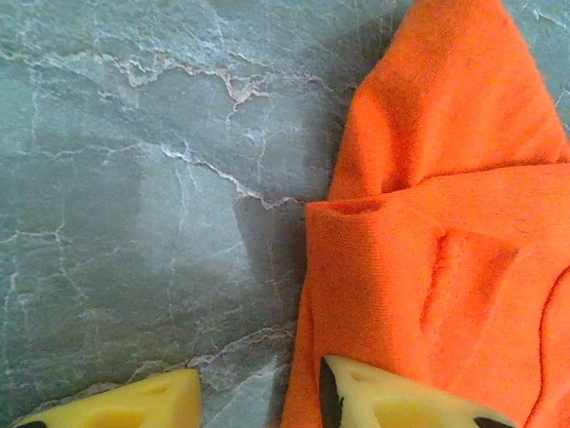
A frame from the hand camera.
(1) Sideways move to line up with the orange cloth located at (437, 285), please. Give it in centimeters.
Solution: 5 cm to the right
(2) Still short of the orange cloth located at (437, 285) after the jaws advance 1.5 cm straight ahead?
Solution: yes
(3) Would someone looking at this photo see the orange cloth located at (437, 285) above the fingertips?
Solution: yes
